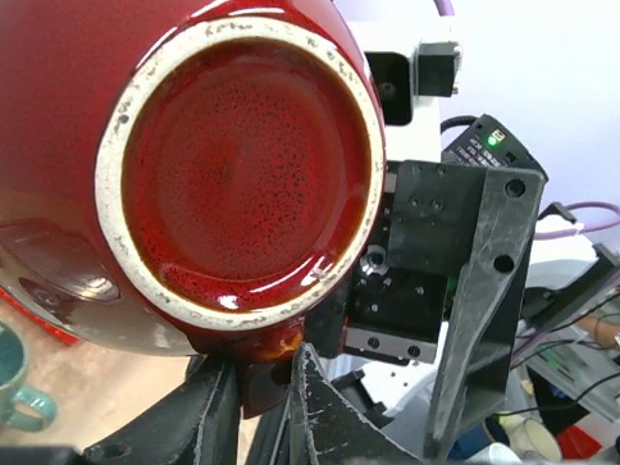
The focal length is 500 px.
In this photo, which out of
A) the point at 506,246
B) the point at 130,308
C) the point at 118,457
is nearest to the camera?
the point at 118,457

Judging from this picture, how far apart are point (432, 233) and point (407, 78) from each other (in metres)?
0.069

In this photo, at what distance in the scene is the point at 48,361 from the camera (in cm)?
54.4

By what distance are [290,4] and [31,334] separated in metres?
0.581

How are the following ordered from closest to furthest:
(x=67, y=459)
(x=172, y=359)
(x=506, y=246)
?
(x=67, y=459) → (x=506, y=246) → (x=172, y=359)

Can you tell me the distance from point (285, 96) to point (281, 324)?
2.01 inches

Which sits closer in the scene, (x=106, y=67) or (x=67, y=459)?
(x=67, y=459)

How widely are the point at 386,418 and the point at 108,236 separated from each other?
562 mm

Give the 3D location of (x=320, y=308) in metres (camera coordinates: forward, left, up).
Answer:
(0.243, -0.005, -0.037)

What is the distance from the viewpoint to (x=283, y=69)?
100mm

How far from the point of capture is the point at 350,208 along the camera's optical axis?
0.115 meters

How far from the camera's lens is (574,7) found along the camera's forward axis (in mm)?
652

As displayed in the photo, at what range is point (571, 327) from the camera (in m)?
0.837

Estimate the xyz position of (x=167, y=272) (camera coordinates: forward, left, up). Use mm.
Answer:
(99, 29, -8)

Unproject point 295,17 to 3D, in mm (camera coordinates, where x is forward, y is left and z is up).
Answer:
(97, 3, 41)

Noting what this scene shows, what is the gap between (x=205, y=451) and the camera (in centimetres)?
7.5

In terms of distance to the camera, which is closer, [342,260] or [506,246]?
[342,260]

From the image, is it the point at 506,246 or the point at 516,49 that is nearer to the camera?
the point at 506,246

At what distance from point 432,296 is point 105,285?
17.1cm

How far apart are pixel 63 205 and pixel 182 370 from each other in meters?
0.605

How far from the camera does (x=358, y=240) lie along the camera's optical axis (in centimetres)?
11.7

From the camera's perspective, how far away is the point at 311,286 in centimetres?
11.3

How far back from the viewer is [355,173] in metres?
0.113
